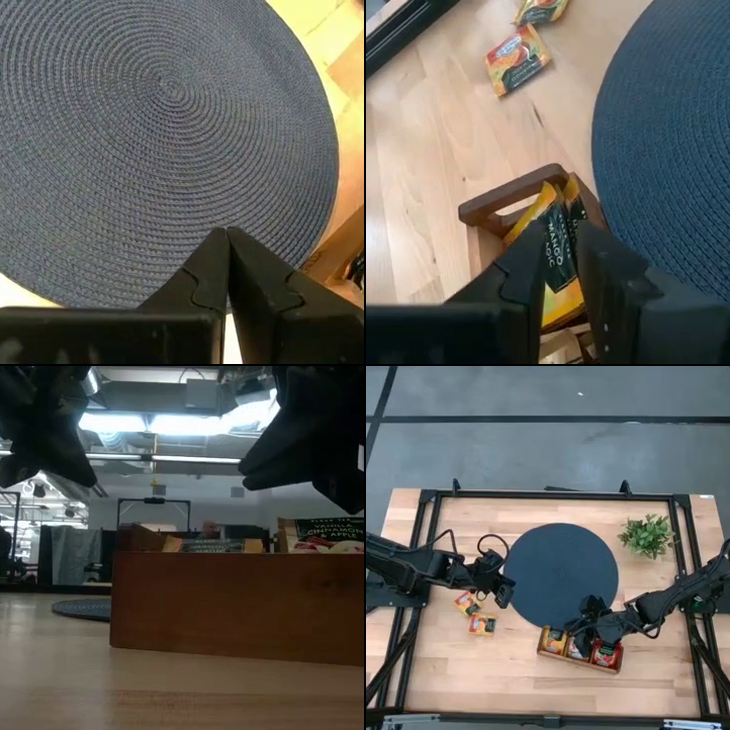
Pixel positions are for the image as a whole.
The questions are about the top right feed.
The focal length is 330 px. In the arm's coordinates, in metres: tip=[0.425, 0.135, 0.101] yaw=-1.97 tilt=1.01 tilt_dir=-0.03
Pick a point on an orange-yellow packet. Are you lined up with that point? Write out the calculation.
Orange-yellow packet: at (561, 227)
Going straight down, the gripper lands at: (646, 297)
Error right in the picture ≈ -0.021 m
Error up in the picture ≈ 0.022 m
Picture right, in the arm's axes = (cos(yaw), sin(yaw)) = (cos(-1.97), sin(-1.97)) = (-0.389, -0.921)
Picture up, in the arm's axes = (-sin(yaw), cos(yaw)) = (0.921, -0.389)
Move = error right × picture right + error up × picture up = -0.021 × (-0.389, -0.921) + 0.022 × (0.921, -0.389) = (0.028, 0.011) m
Target = tip + move = (0.425, 0.135) + (0.028, 0.011) = (0.453, 0.146) m
Length of the move = √(0.028² + 0.011²) = 0.030 m
Lined up (within 0.02 m)? 0.030 ≥ 0.02, so no
